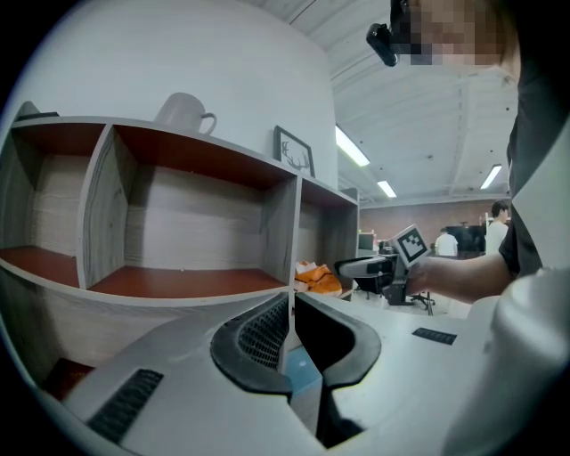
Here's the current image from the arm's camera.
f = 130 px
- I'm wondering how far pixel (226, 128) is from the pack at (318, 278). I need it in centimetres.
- Just about 42.8 cm.
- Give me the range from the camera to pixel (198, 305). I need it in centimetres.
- It's roughly 13.9 cm from the lens.
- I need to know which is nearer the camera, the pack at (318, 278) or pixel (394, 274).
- pixel (394, 274)
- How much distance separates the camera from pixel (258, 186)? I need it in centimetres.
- Roughly 31.4 cm.
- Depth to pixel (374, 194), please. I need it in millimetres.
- I'd say 3842 mm.
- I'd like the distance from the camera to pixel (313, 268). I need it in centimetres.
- I'd estimate 31.6 cm.
